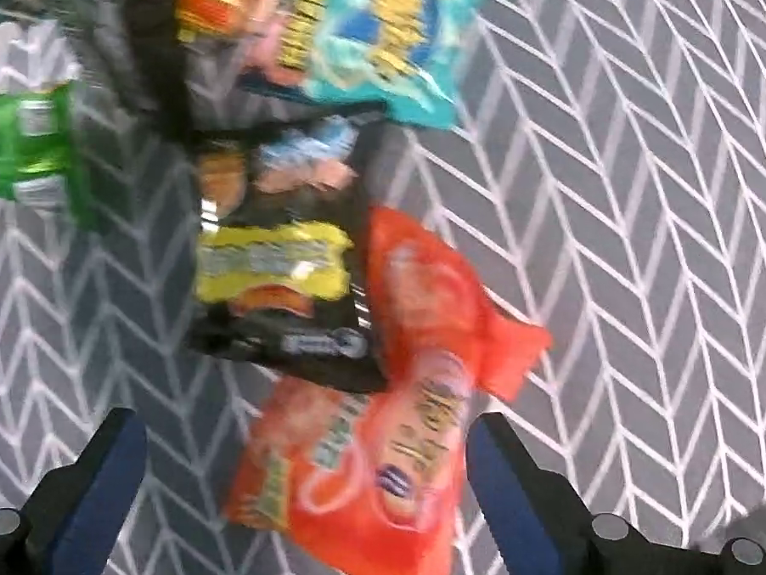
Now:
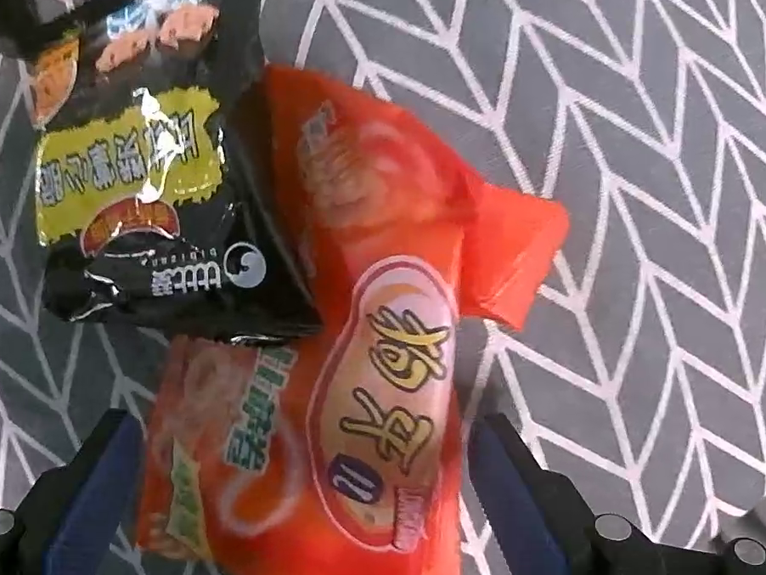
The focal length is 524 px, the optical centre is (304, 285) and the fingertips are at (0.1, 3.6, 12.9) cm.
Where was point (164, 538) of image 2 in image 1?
[251, 512]
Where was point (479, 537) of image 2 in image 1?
[467, 536]
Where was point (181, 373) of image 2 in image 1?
[285, 401]
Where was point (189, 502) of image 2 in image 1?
[277, 488]
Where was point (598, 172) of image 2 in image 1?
[584, 302]
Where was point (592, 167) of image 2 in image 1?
[580, 298]
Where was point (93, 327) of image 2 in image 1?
[221, 361]
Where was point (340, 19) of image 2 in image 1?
[424, 170]
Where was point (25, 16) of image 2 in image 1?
[187, 116]
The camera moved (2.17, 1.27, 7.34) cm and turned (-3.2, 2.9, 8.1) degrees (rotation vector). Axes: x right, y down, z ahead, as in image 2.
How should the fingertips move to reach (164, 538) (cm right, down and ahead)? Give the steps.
In image 1: (251, 512)
Lens distortion: too large to triangulate
Estimated depth ~ 14.0 cm
Right of the camera ~ -4.2 cm
Down from the camera ~ 7.6 cm
From the fingertips = (right, down, depth) - fingertips = (-4.2, 7.6, 14.0) - (0.1, 3.6, 12.9) = (-4.3, 4.0, 1.1) cm
If I closed now, would that point be between the fingertips? no
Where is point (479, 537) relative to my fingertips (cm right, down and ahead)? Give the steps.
In image 1: (467, 536)
Lens distortion: too large to triangulate
Estimated depth ~ 13.8 cm
Right of the camera ~ 5.3 cm
Down from the camera ~ 7.6 cm
From the fingertips = (right, down, depth) - fingertips = (5.3, 7.6, 13.8) - (0.1, 3.6, 12.9) = (5.2, 4.0, 0.9) cm
If I closed now, would that point be between the fingertips? no
